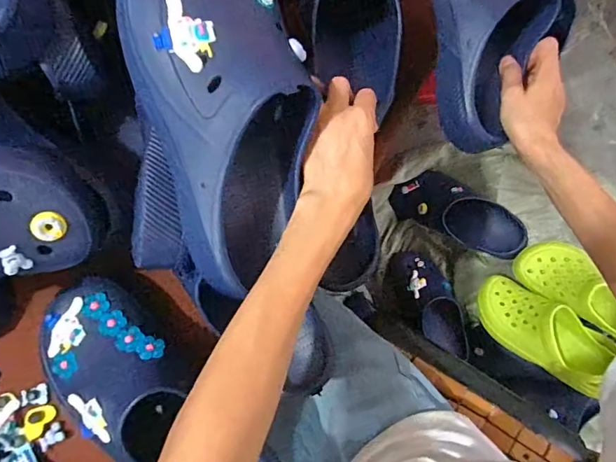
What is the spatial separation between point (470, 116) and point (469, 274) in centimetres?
62.6

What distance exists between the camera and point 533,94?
1.458 feet

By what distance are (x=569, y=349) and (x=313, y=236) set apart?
2.358 ft

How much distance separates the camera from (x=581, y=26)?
132.6cm

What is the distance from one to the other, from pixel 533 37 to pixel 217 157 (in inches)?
14.54

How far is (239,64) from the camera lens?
33.8cm

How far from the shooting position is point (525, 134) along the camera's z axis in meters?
0.442

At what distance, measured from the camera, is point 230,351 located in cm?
31.0

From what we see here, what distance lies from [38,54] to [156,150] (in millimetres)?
147

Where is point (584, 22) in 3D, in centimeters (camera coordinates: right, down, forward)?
(84.3, -63.4, 132.5)

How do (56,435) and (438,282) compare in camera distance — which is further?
(438,282)

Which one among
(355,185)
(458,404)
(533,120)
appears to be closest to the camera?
(355,185)

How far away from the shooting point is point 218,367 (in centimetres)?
30.7

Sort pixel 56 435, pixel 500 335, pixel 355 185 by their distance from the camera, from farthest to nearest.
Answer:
pixel 500 335
pixel 56 435
pixel 355 185

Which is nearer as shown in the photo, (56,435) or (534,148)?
(534,148)

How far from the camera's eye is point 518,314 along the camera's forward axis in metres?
0.865

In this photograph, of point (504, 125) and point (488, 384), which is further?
point (488, 384)

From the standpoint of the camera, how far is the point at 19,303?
20.70 inches

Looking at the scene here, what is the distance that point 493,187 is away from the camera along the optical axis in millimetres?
976

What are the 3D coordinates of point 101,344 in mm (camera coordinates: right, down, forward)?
(-191, 106, 444)

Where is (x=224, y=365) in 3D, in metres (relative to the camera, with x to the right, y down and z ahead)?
(-0.054, 0.088, 0.305)

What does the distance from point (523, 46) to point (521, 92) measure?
72 mm

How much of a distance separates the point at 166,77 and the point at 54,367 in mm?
300
